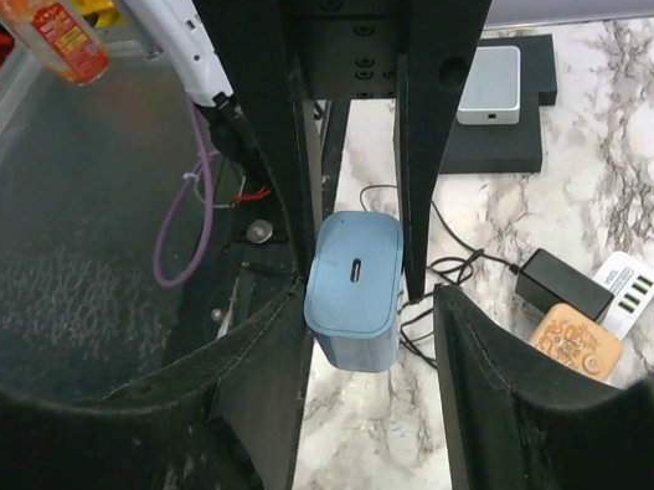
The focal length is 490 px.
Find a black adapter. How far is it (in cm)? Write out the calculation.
Pixel: (547, 283)
Edge pixels: (521, 267), (599, 317)
Apparent size = √((599 - 521)² + (317 - 267)²) = 93 px
Physical size ≈ 7.0 cm
Distance = focal length · physical size / apparent size = 490 · 7.0 / 93 = 36.9 cm
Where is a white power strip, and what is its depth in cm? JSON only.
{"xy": [633, 283], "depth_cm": 42.2}
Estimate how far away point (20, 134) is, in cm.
71.3
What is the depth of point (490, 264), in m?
0.487
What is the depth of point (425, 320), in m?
0.467
